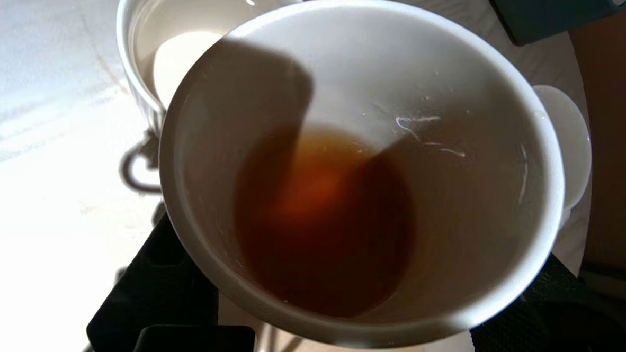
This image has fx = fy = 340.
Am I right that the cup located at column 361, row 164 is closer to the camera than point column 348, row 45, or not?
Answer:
No.
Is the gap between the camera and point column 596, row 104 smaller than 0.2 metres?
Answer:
No.
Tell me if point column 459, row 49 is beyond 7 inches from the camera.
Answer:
No.
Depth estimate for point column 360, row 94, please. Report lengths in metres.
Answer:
About 0.093 metres.
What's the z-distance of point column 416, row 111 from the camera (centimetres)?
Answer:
About 8.9 centimetres.
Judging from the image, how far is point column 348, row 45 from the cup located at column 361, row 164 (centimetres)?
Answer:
About 3.8 centimetres.
